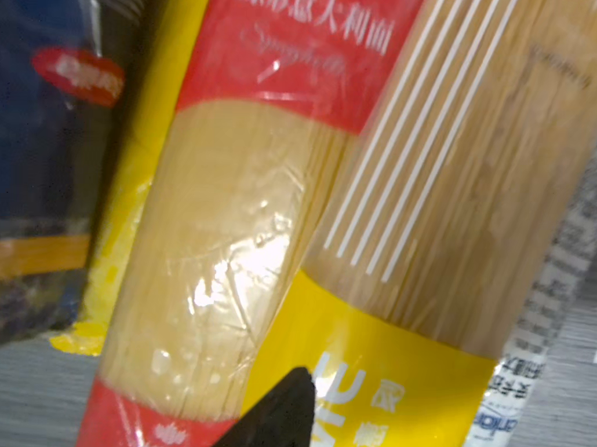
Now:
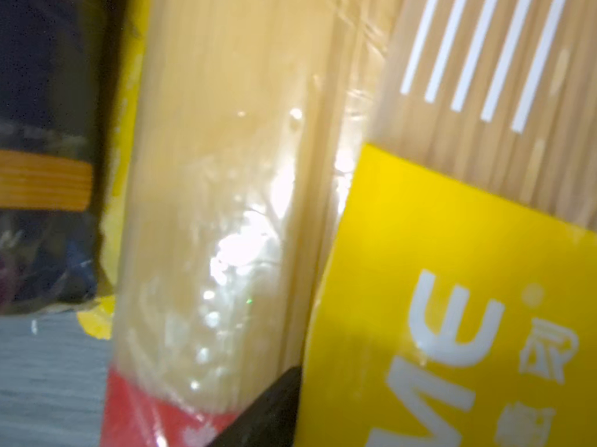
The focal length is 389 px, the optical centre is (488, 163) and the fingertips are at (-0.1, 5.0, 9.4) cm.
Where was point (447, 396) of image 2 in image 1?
[329, 418]
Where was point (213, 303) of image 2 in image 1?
[189, 346]
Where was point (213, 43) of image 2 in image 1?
[210, 188]
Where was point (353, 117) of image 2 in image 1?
[297, 243]
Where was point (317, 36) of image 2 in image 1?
[282, 194]
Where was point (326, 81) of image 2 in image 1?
[284, 221]
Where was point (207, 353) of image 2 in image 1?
[180, 378]
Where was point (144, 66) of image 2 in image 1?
[152, 189]
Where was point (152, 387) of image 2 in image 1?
[137, 396]
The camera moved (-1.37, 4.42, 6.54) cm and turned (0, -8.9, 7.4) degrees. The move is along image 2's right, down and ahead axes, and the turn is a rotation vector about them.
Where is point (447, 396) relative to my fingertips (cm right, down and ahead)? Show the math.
In image 1: (329, 418)
Lens distortion: small, but non-square pixels can throw off triangulation
Depth by eye ≈ 6.6 cm
Right of the camera ≈ -0.7 cm
Down from the camera ≈ 3.7 cm
From the fingertips = (right, down, depth) - fingertips = (-0.7, 3.7, 6.6) - (-0.1, 5.0, 9.4) = (-0.6, -1.3, -2.8) cm
Would closing now pinch that exact spot? no
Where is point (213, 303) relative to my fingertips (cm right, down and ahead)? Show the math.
In image 1: (189, 346)
Lens distortion: small
Without the rotation = (189, 346) rotated by (0, 8.9, -7.4) degrees = (298, 359)
Parallax in x = 298 - 213 = 85 px
Pixels from centre = 298 - 488 = -190 px
Depth = (focal length · move right - pixels from centre · move ahead) / parallax = (389 · (-1.37) - (-190) · 6.54) / 85 = (-532.93 - (-1242.6)) / 85 = 709.67 / 85 = 8.3 cm
Right of the camera ≈ -5.9 cm
Down from the camera ≈ 2.8 cm
From the fingertips = (right, down, depth) - fingertips = (-5.9, 2.8, 8.3) - (-0.1, 5.0, 9.4) = (-5.8, -2.2, -1.1) cm
Would closing now pinch that exact spot? no
